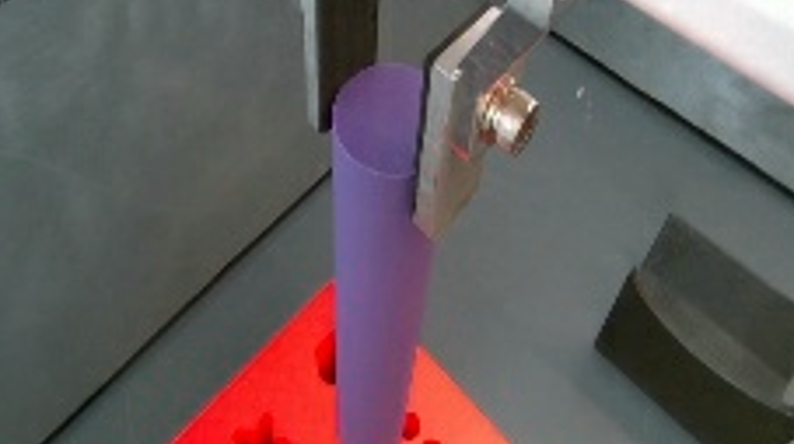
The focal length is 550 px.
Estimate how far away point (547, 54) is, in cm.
60.0
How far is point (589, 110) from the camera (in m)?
0.556
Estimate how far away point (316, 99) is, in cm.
15.5
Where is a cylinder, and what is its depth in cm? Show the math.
Location: (383, 263)
Edges: (338, 266), (429, 264)
Size in pixels = sqrt((429 - 338)^2 + (266 - 264)^2) = 91 px
Real size: about 2.9 cm
Distance from the camera = focal length * real size / size in pixels = 550 * 2.9 / 91 = 17.5 cm
